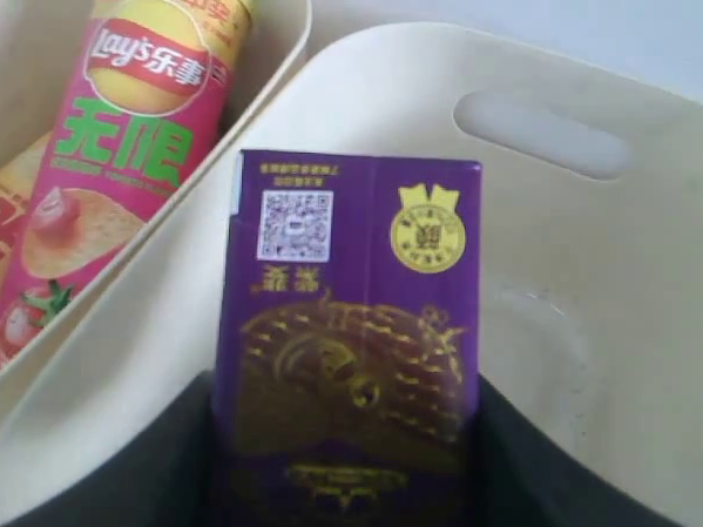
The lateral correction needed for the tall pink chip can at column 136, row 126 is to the left.
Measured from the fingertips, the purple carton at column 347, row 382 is 2.9 centimeters away.
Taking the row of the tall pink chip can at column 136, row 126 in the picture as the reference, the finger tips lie below it.
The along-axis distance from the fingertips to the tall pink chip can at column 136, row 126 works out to 13.7 centimeters.
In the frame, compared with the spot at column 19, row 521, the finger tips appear higher.
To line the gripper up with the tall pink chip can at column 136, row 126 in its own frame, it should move 8.0 centimeters to the left and 3.9 centimeters up.
